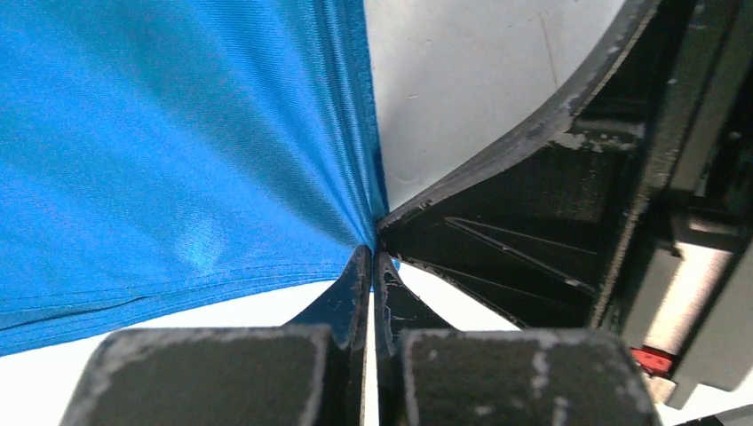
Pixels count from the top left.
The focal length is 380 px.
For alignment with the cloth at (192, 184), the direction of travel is left.
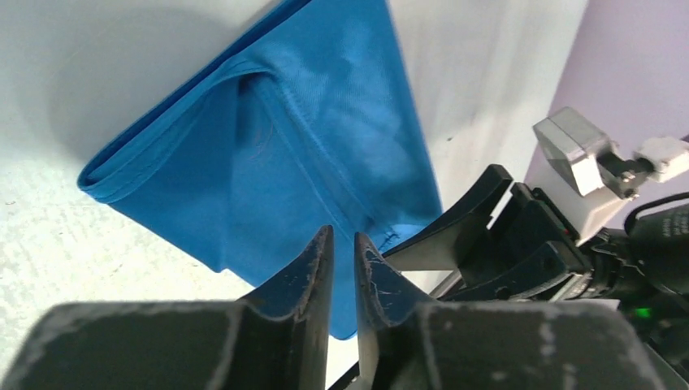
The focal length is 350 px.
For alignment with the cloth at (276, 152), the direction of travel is left.
